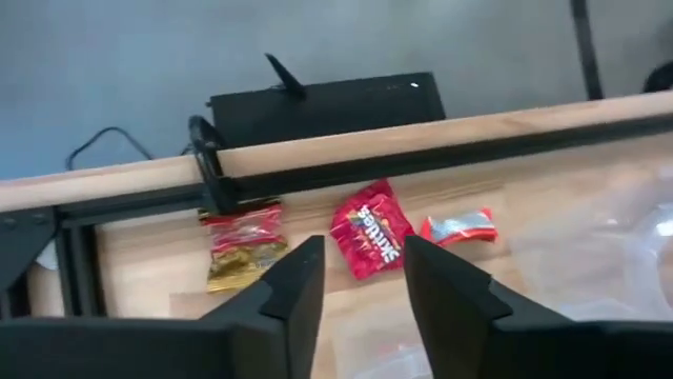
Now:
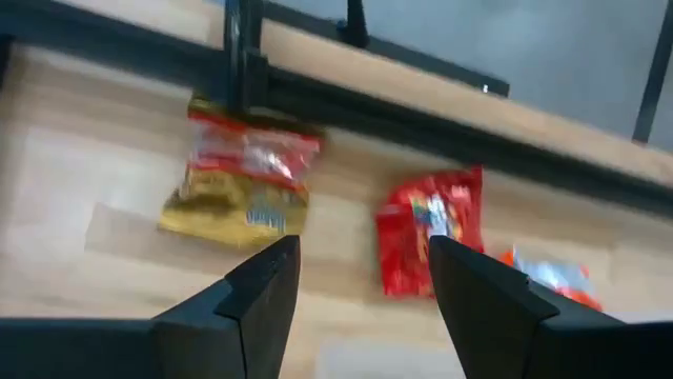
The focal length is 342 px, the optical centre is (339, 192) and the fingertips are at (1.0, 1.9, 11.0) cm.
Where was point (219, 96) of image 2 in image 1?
[212, 208]
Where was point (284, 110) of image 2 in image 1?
[251, 198]
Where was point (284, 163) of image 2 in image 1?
[263, 227]
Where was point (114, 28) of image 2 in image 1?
[144, 196]
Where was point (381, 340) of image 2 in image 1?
[368, 308]
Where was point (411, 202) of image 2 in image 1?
[348, 217]
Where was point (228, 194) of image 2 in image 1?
[239, 258]
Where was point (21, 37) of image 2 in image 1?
[97, 222]
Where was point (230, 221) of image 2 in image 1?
[247, 272]
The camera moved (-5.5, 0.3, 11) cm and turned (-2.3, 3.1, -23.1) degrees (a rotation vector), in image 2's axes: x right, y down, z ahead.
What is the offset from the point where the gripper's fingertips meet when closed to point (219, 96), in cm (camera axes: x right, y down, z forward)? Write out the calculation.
In image 1: (212, 208)
Lens distortion: small
Corrected for the turn = (212, 208) rotated by (2.3, -3.1, 23.1) degrees = (197, 139)
Shift in y = 139 − 96 = 43 px
Pixels from centre = 139 − 192 = -53 px
Depth = (focal length × move down − pixels from centre × move ahead) / shift = (342 × 0.3 − (-53) × 11) / 43 = (102.6 − (-583)) / 43 = 685.6 / 43 = 15.9 cm
Right of the camera = (x − centre x) × depth / focal length = (219 − 339) × 15.9 / 342 = -5.6 cm
Down from the camera = (y − centre y) × depth / focal length = (96 − 192) × 15.9 / 342 = -4.5 cm
From the fingertips = (right, down, depth) − fingertips = (-5.6, -4.5, 15.9) − (1.0, 1.9, 11.0) = (-6.6, -6.4, 4.9) cm
Would closing now pinch that exact spot? no
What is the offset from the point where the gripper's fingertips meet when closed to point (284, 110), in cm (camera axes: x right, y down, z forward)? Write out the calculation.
In image 1: (251, 198)
Lens distortion: small
Corrected for the turn = (251, 198) rotated by (2.3, -3.1, 23.1) degrees = (239, 145)
Shift in x = 239 − 284 = -45 px
Pixels from centre = 239 − 339 = -100 px
Depth = (focal length × move right − pixels from centre × move ahead) / shift = (342 × (-5.5) − (-100) × 11) / (-45) = (-1881 − (-1100)) / (-45) = -781 / (-45) = 17.4 cm
Right of the camera = (x − centre x) × depth / focal length = (284 − 339) × 17.4 / 342 = -2.8 cm
Down from the camera = (y − centre y) × depth / focal length = (110 − 192) × 17.4 / 342 = -4.2 cm
From the fingertips = (right, down, depth) − fingertips = (-2.8, -4.2, 17.4) − (1.0, 1.9, 11.0) = (-3.8, -6.1, 6.4) cm
Would closing now pinch that exact spot? no
